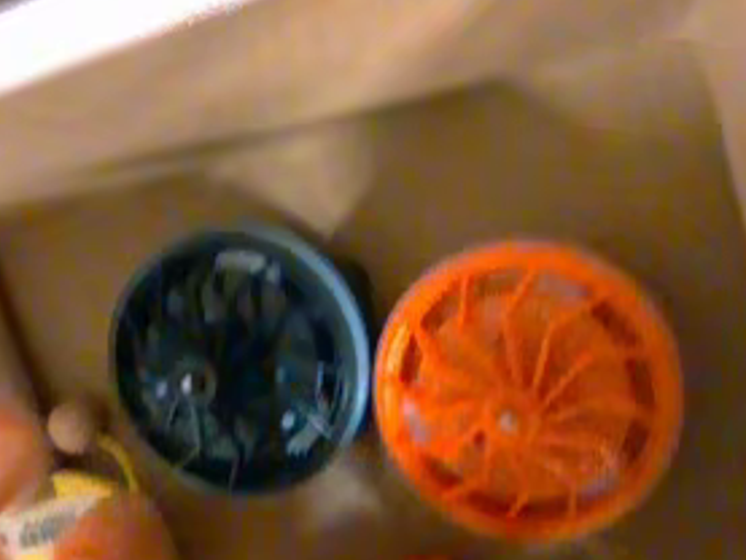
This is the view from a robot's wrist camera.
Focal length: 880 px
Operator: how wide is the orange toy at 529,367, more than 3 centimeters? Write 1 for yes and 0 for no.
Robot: 1
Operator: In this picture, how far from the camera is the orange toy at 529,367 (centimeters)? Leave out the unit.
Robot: 14.2
